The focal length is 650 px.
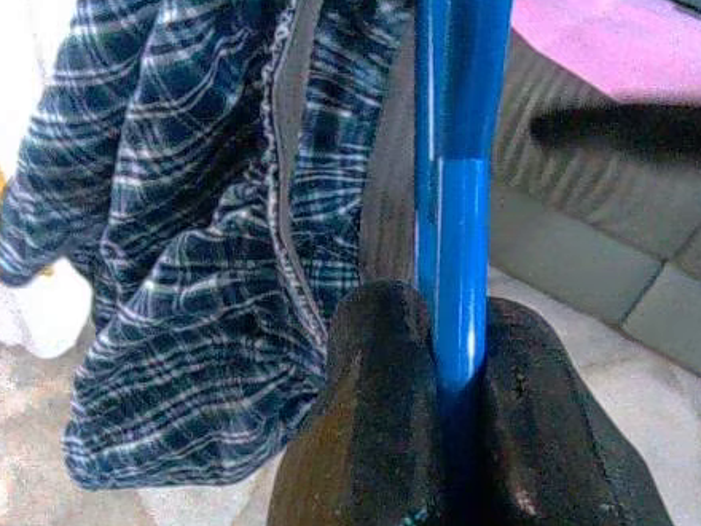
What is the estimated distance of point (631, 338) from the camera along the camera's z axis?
1.017 metres

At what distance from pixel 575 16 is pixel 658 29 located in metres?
0.125

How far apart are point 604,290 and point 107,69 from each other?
0.901 m

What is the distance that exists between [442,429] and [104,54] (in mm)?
170

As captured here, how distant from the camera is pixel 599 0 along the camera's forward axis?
886mm

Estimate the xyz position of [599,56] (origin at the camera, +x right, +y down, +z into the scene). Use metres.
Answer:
(0.300, -0.248, 0.767)

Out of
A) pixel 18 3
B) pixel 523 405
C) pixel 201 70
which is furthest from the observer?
pixel 18 3

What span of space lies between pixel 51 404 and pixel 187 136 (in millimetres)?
796

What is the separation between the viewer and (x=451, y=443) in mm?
70

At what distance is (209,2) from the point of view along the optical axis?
17.3 centimetres

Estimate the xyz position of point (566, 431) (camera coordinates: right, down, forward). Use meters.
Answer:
(0.021, 0.016, 0.061)

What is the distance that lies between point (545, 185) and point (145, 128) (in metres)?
0.759

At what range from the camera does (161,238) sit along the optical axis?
0.222 metres

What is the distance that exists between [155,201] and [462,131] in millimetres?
156

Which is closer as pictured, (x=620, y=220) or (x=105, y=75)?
(x=105, y=75)

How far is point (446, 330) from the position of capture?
74 mm

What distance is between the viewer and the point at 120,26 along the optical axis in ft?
0.632

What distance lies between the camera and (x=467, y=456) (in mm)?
69

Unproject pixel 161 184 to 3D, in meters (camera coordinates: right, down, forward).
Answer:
(-0.059, -0.025, 0.208)

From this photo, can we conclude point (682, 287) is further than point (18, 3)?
Yes

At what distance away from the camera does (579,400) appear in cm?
6.6

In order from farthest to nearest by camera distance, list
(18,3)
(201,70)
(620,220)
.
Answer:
(620,220)
(18,3)
(201,70)

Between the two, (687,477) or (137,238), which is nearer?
(137,238)
